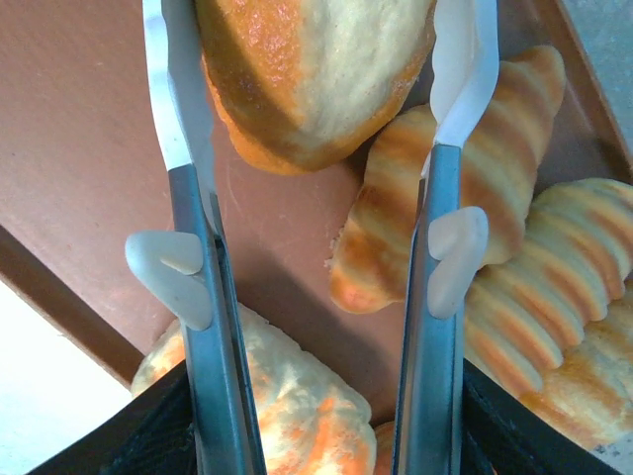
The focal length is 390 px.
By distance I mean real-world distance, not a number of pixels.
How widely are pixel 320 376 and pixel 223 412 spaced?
0.106 m

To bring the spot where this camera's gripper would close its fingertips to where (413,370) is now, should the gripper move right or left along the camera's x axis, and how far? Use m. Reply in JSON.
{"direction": "right", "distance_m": 0.016}

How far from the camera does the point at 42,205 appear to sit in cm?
15.8

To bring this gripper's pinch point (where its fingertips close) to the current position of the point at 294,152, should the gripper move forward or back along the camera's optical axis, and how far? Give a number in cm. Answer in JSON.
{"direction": "forward", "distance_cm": 4.6}

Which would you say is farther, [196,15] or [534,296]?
[534,296]

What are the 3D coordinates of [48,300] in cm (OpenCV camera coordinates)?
(-11.2, 2.7, 16.1)

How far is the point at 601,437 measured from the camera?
19.8 centimetres

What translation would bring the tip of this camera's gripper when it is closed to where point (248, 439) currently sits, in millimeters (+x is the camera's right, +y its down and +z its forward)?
(-14, 6, -23)

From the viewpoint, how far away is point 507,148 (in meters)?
0.154

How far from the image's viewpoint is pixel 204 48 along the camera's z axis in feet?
0.396

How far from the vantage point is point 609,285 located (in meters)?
0.189

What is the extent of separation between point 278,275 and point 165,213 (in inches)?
2.30

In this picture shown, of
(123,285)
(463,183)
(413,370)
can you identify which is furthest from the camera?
(123,285)

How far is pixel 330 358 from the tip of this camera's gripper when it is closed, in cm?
11.1

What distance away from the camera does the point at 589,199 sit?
185mm

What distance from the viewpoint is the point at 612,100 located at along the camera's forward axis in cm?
21.8

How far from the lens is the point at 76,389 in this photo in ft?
0.582

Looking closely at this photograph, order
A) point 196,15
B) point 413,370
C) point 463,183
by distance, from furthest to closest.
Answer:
point 463,183, point 196,15, point 413,370

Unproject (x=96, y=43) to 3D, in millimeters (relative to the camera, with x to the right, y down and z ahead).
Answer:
(-87, -76, 151)

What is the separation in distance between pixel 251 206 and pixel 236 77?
6.6 centimetres

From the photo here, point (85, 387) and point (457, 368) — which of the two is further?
point (85, 387)

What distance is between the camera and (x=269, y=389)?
0.488 feet

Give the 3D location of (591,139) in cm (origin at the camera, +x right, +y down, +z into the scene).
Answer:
(15.3, -5.3, 21.3)

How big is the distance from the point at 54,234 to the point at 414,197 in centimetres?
15.0

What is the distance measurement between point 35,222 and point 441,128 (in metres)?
0.162

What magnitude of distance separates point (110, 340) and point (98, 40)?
0.414 ft

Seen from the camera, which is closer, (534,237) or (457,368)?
(457,368)
